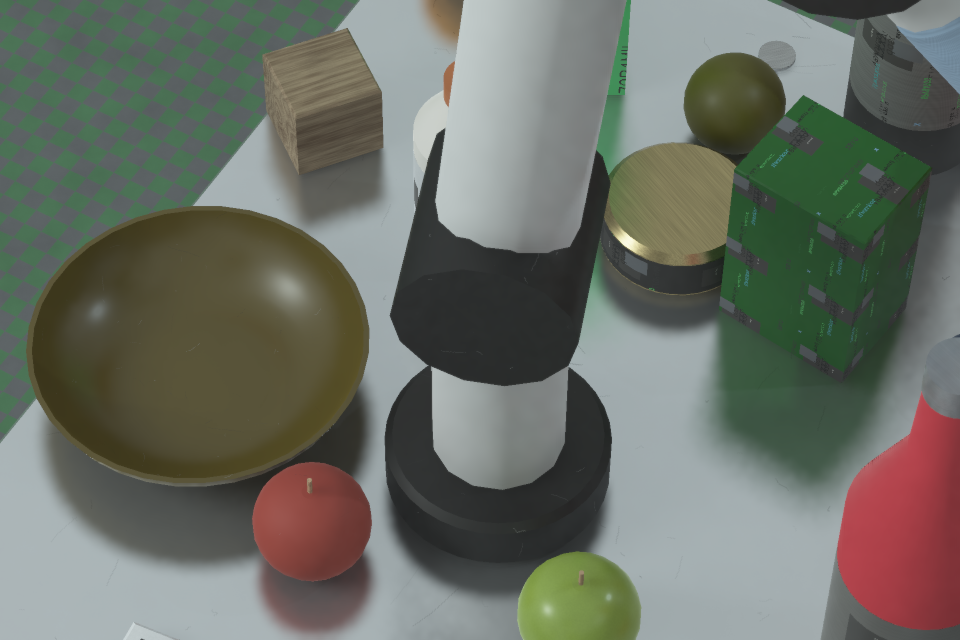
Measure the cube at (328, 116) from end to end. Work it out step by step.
Physical size ~ 7.0 cm
Edge pixels: (304, 41), (343, 160)
Apparent size = sqrt((343 - 304)**2 + (160 - 41)**2) = 125 px
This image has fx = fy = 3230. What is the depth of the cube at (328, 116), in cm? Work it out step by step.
Distance = focal length * physical size / apparent size = 3230 * 7.0 / 125 = 180.9 cm
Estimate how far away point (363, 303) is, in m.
1.697
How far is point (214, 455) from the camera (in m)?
1.683
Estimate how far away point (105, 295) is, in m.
1.728
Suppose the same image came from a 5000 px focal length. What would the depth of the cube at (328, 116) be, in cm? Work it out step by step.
Distance = focal length * physical size / apparent size = 5000 * 7.0 / 125 = 280.0 cm
